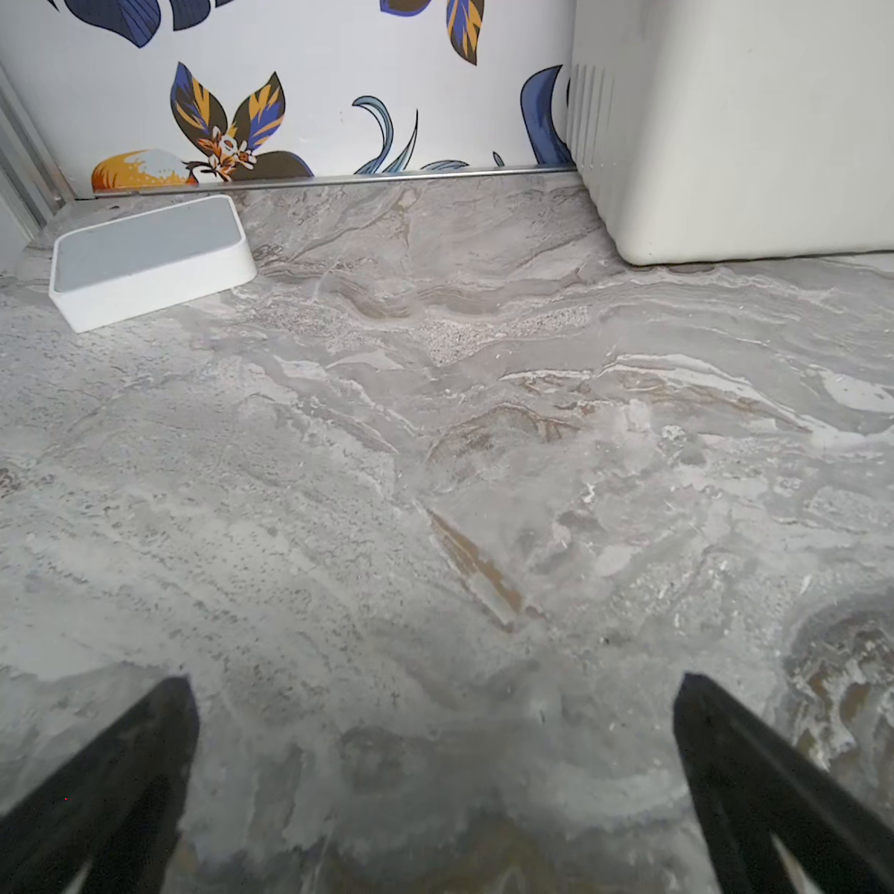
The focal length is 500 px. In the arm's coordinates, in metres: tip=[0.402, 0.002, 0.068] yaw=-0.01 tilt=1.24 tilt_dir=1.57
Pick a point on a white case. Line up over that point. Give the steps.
White case: at (133, 265)
Going straight down, the gripper lands at: (446, 773)
Offset right in the picture ≈ -0.169 m
Offset up in the picture ≈ 0.221 m
Picture right, in the arm's axes = (cos(yaw), sin(yaw)) = (cos(-0.01), sin(-0.01)) = (1.000, -0.010)
Picture up, in the arm's axes = (-sin(yaw), cos(yaw)) = (0.010, 1.000)
Move = offset right × picture right + offset up × picture up = -0.169 × (1.000, -0.010) + 0.221 × (0.010, 1.000) = (-0.167, 0.223) m
New position = tip + move = (0.402, 0.002) + (-0.167, 0.223) = (0.235, 0.225) m
Length of the move = √((-0.167)² + 0.223²) = 0.279 m
Lined up to begin with (within 0.02 m)? 0.279 ≥ 0.02, so no
